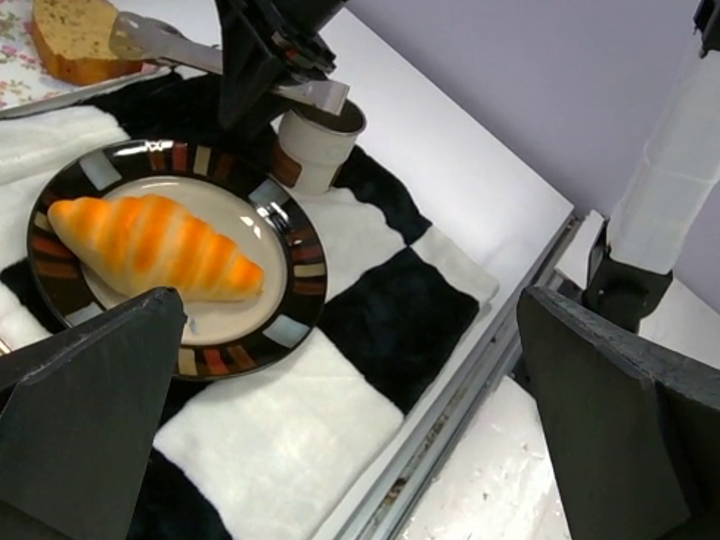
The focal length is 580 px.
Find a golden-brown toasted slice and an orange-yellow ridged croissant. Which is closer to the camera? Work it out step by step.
Golden-brown toasted slice: pixel (73, 21), depth ≈ 54.7 cm
Orange-yellow ridged croissant: pixel (145, 242), depth ≈ 38.6 cm
Compare the depths: 38.6 < 54.7
Closer to the camera: orange-yellow ridged croissant
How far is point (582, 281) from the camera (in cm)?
70.6
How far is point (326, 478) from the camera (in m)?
0.394
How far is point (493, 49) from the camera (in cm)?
82.4
